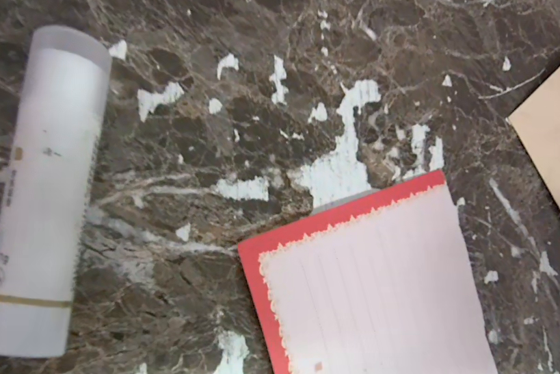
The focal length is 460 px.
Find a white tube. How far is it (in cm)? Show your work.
Location: (43, 189)
Edges: (18, 357), (73, 29)
Span in pixels = sqrt((73 - 18)^2 + (357 - 29)^2) = 333 px
Real span ≈ 9.6 cm
Depth = focal length * real span / span in pixels = 460 * 9.6 / 333 = 13.3 cm
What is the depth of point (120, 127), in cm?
17.5
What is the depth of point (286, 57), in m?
0.209
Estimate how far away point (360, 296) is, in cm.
21.6
